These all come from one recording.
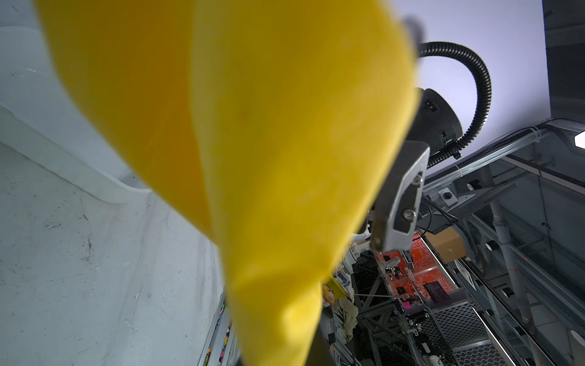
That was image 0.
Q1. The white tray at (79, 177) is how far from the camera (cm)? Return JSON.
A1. {"answer_cm": 28.6}

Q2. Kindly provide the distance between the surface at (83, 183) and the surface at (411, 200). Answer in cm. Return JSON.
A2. {"answer_cm": 40.8}

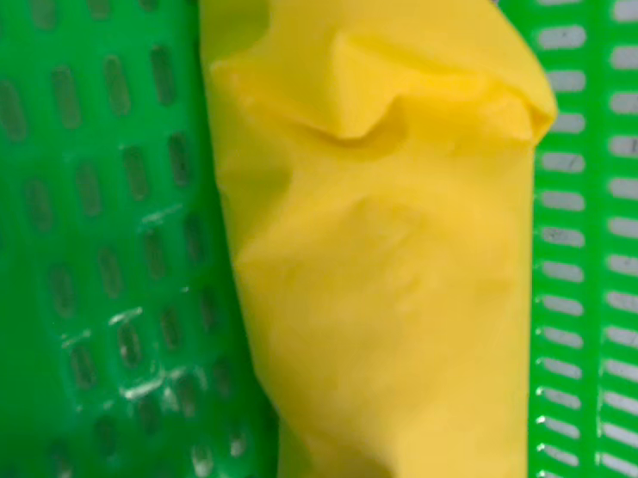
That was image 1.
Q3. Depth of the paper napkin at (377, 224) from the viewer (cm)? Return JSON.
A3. {"answer_cm": 9.0}

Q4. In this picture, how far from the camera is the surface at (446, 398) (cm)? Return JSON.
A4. {"answer_cm": 10.1}

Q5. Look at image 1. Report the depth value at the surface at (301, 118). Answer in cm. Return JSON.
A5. {"answer_cm": 8.2}

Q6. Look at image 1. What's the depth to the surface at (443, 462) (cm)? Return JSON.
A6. {"answer_cm": 10.3}

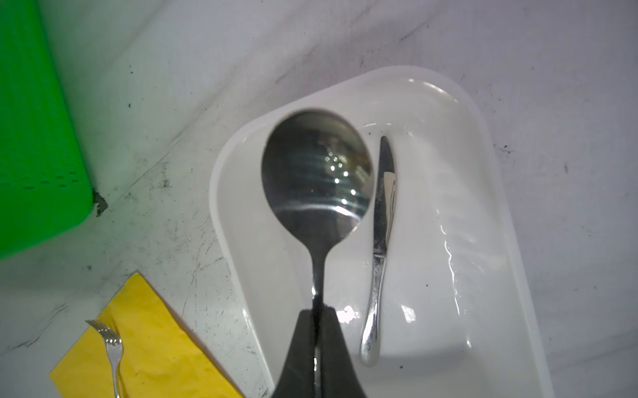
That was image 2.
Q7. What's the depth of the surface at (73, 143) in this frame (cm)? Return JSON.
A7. {"answer_cm": 21.6}

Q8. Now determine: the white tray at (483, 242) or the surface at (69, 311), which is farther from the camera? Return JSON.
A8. {"answer": "surface at (69, 311)"}

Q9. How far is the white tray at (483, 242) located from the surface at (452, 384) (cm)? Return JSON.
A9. {"answer_cm": 11.1}

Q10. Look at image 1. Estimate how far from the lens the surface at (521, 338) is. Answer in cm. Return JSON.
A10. {"answer_cm": 11.5}

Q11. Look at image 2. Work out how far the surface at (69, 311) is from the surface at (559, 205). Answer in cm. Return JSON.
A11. {"answer_cm": 49.1}

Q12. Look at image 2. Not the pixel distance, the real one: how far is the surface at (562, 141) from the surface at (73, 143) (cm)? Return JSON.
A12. {"answer_cm": 41.7}

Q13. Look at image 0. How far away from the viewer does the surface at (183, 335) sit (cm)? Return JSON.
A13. {"answer_cm": 33.3}

